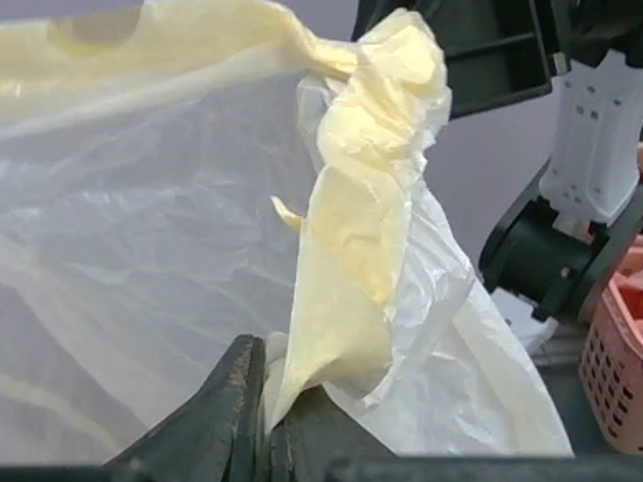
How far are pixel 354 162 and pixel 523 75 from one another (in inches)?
7.08

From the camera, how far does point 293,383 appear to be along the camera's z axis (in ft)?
0.35

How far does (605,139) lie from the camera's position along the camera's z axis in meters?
0.50

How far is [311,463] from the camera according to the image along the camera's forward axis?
78 millimetres

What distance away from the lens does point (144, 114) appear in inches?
8.88

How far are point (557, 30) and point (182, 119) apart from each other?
163 millimetres

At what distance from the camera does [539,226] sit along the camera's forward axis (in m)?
0.58

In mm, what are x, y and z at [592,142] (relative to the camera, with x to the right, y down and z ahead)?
(186, -67, 507)

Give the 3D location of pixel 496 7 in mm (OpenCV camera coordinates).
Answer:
(69, -93, 291)

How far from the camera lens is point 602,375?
82.8cm

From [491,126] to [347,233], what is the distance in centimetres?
65.4

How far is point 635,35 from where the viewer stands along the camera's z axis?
41.4 cm

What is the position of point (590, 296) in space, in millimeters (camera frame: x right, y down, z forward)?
(212, 44, 577)

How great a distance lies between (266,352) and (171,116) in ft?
0.39

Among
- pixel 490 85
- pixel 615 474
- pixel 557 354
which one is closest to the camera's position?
pixel 615 474

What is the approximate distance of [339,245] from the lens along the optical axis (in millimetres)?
128

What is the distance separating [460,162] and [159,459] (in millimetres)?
724

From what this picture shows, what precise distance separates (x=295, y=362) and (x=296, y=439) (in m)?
0.03

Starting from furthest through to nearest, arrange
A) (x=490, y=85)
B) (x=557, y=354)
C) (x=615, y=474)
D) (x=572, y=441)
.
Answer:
(x=557, y=354) > (x=572, y=441) > (x=490, y=85) > (x=615, y=474)

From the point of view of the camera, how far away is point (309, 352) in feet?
0.37

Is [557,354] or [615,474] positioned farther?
[557,354]

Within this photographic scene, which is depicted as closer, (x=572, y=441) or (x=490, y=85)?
(x=490, y=85)
